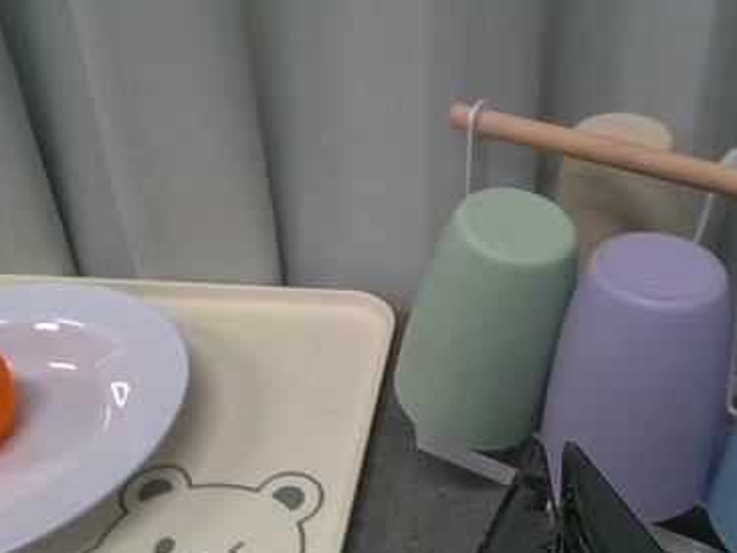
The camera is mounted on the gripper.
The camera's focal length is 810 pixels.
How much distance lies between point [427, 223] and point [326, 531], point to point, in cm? 21.1 centimetres
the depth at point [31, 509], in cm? 40.4 centimetres
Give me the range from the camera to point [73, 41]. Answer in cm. 50.0 centimetres
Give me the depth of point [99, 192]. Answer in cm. 56.3 centimetres
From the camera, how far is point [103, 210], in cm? 57.1 centimetres
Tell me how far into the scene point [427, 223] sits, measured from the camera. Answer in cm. 52.4 centimetres
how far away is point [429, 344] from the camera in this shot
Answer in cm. 36.0 centimetres
